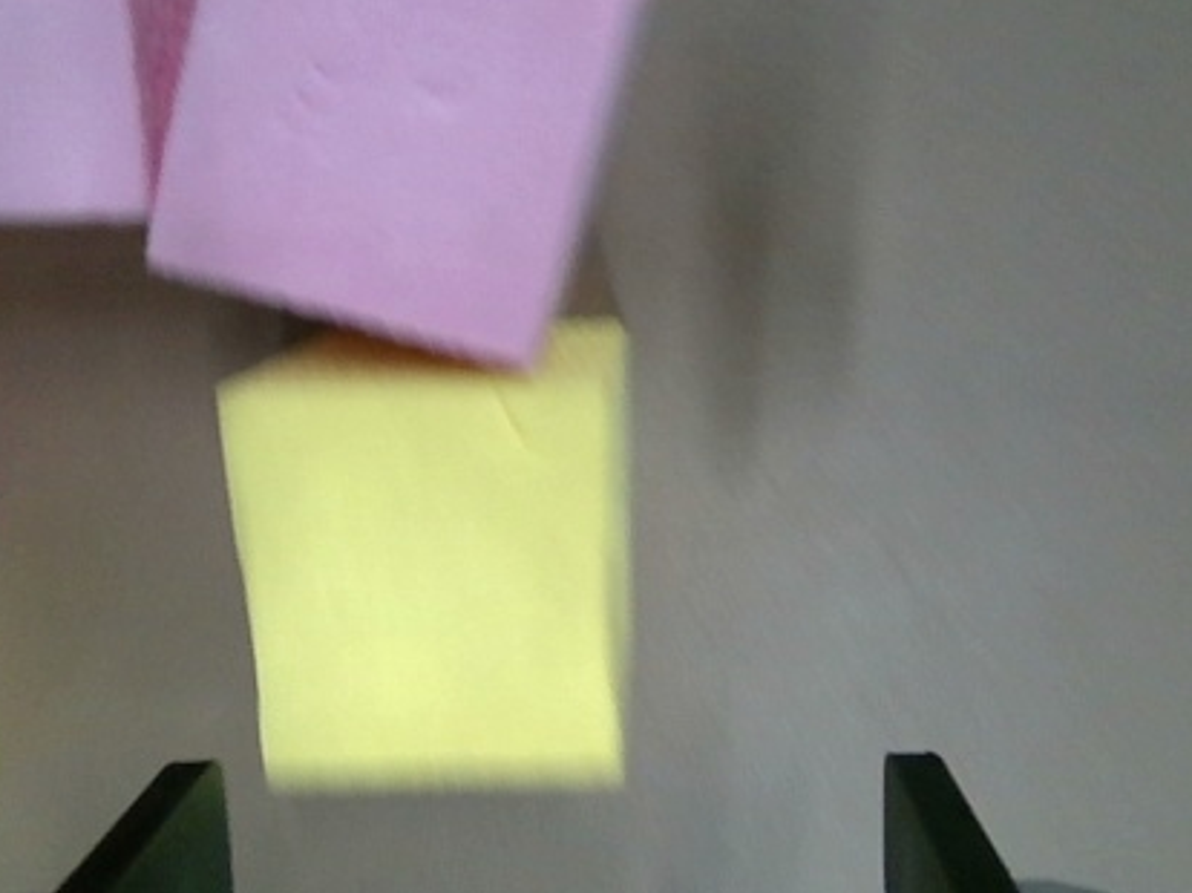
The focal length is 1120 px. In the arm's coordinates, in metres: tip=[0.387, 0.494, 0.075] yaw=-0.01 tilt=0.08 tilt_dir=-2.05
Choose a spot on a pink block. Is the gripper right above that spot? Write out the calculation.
Pink block: pixel (410, 44)
Where the gripper would land: (563, 743)
Error right in the image ≈ -0.019 m
Error up in the image ≈ 0.105 m
Image right, in the arm's axes = (cos(yaw), sin(yaw)) = (cos(-0.01), sin(-0.01)) = (1.000, -0.010)
Image up, in the arm's axes = (-sin(yaw), cos(yaw)) = (0.010, 1.000)
Move = error right × image right + error up × image up = -0.019 × (1.000, -0.010) + 0.105 × (0.010, 1.000) = (-0.018, 0.105) m
Goal = tip + move = (0.387, 0.494) + (-0.018, 0.105) = (0.369, 0.599) m
Length of the move = √((-0.018)² + 0.105²) = 0.107 m
Lined up (within 0.02 m)? 0.107 ≥ 0.02, so no
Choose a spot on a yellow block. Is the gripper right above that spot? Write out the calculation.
Yellow block: pixel (430, 505)
Where the gripper would land: (563, 743)
Error right in the image ≈ -0.018 m
Error up in the image ≈ 0.039 m
Image right, in the arm's axes = (cos(yaw), sin(yaw)) = (cos(-0.01), sin(-0.01)) = (1.000, -0.010)
Image up, in the arm's axes = (-sin(yaw), cos(yaw)) = (0.010, 1.000)
Move = error right × image right + error up × image up = -0.018 × (1.000, -0.010) + 0.039 × (0.010, 1.000) = (-0.018, 0.039) m
Goal = tip + move = (0.387, 0.494) + (-0.018, 0.039) = (0.369, 0.533) m
Length of the move = √((-0.018)² + 0.039²) = 0.043 m
Lined up (within 0.02 m)? 0.043 ≥ 0.02, so no
